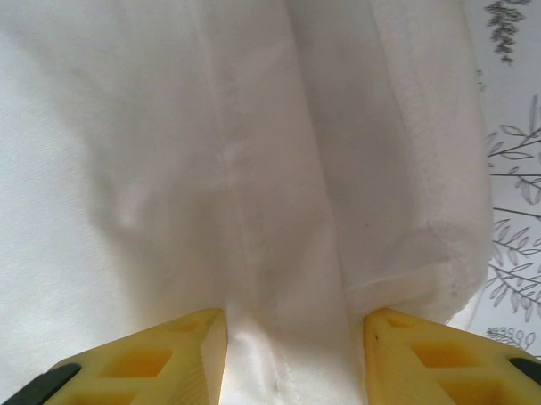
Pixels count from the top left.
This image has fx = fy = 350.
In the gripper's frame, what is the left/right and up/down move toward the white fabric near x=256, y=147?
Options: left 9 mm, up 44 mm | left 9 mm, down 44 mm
left 9 mm, up 44 mm
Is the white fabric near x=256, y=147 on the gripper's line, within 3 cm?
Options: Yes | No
No
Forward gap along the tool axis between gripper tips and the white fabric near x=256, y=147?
16 mm.
